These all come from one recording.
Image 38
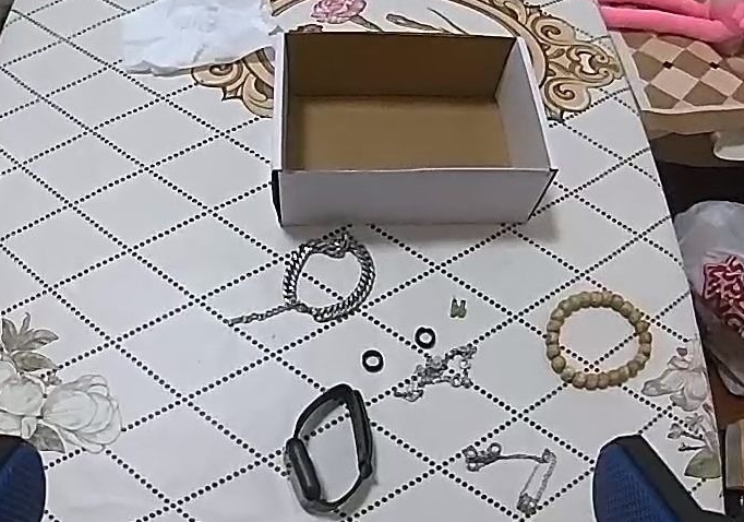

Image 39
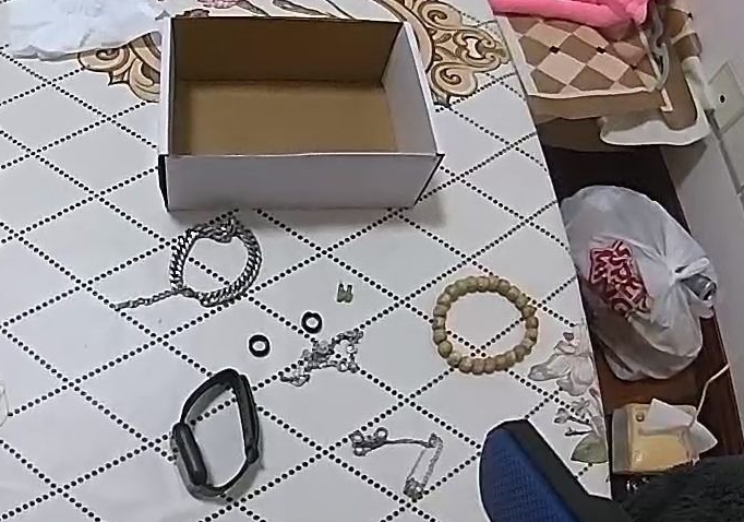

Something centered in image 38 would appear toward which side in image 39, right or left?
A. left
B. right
A. left
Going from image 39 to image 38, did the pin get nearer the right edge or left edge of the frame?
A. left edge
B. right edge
B. right edge
